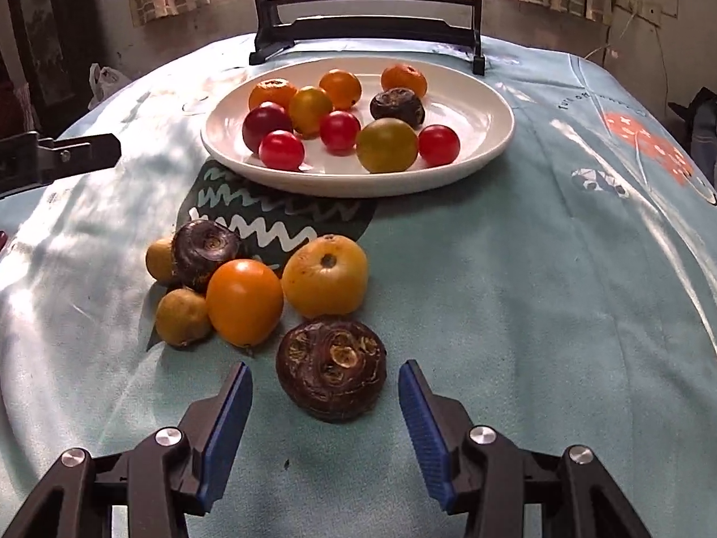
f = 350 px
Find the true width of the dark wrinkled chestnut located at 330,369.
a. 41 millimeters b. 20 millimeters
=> a. 41 millimeters
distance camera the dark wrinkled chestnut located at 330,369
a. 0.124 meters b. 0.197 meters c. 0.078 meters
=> a. 0.124 meters
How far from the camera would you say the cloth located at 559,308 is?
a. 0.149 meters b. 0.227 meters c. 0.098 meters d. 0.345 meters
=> a. 0.149 meters
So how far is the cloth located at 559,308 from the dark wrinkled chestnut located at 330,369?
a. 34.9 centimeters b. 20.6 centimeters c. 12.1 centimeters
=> c. 12.1 centimeters
